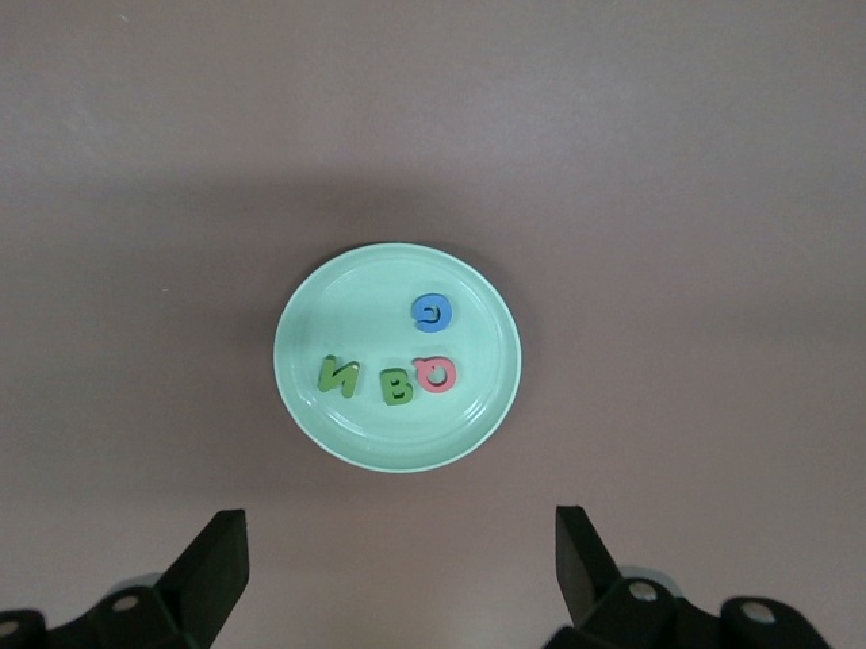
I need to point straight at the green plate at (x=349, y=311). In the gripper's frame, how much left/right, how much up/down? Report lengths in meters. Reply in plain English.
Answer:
Go 0.06 metres to the left and 0.04 metres up.
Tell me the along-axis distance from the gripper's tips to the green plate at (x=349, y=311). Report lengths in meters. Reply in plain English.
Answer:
Still 0.27 metres.
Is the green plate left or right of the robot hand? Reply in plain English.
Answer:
Left, I think.
